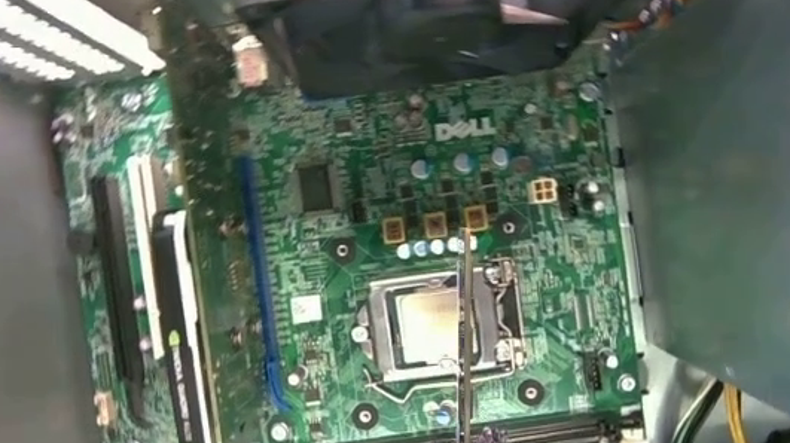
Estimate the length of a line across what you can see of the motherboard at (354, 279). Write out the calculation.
Physical size ≈ 24.4 cm
Edges: (84, 304), (623, 255)
Apparent size = √((623 - 84)² + (304 - 255)²) = 541 px
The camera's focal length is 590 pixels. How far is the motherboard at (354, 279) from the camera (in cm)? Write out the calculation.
Depth = focal length × physical size / apparent size = 590 × 24.4 / 541 = 26.6 cm
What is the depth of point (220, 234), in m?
0.215
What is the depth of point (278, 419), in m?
0.265
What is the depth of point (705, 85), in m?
0.190
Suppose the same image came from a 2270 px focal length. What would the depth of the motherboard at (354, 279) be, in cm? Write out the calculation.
Depth = focal length × physical size / apparent size = 2270 × 24.4 / 541 = 102.4 cm
